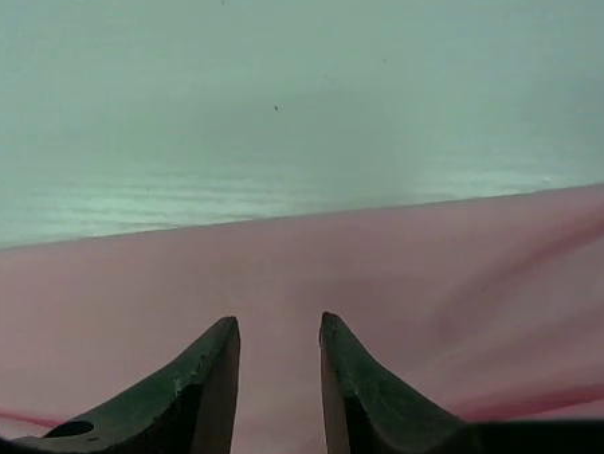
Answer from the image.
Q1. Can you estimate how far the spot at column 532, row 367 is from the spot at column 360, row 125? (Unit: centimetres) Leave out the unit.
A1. 10.2

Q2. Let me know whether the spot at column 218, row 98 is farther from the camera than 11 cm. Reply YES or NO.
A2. YES

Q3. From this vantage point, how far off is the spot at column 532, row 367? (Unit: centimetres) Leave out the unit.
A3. 18.0

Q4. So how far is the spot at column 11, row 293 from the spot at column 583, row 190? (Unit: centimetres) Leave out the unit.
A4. 21.5

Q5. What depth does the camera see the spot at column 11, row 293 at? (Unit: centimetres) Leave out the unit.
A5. 20.9

